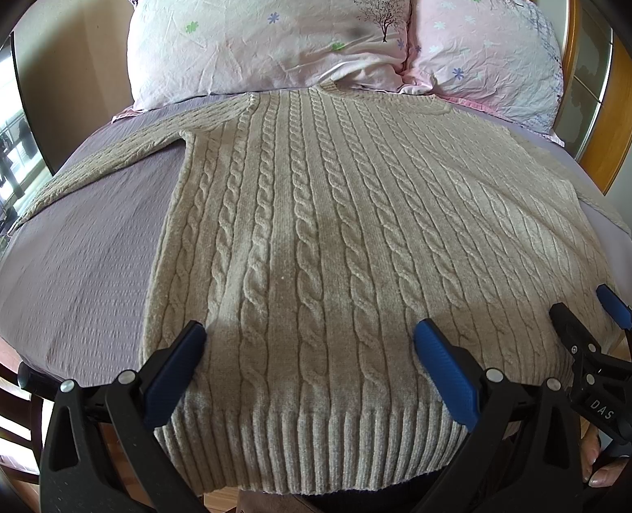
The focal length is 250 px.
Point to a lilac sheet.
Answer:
[80, 266]

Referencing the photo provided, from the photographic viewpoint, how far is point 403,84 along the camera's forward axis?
0.367 metres

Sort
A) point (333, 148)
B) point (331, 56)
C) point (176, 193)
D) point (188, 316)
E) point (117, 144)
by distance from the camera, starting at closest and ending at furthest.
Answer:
point (188, 316), point (176, 193), point (333, 148), point (117, 144), point (331, 56)

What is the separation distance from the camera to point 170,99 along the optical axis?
33.7cm

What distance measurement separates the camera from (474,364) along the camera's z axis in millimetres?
71

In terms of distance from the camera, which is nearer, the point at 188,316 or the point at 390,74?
the point at 188,316

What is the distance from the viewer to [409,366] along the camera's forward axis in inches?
3.93

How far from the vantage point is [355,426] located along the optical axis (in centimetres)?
8.4

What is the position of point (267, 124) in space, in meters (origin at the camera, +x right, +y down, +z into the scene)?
(-0.053, -0.146, 0.246)

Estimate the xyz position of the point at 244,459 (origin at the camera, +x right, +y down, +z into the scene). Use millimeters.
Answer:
(-29, 83, 75)

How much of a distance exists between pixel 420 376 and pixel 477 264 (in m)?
0.084

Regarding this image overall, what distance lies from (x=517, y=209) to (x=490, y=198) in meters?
0.030

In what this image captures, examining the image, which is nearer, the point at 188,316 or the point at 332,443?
the point at 332,443

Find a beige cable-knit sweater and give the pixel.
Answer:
(321, 233)

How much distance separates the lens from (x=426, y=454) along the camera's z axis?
75 mm

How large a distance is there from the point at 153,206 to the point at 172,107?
11.63 inches

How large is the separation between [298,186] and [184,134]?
0.508 feet

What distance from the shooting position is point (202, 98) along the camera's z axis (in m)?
0.341

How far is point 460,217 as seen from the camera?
16.3cm
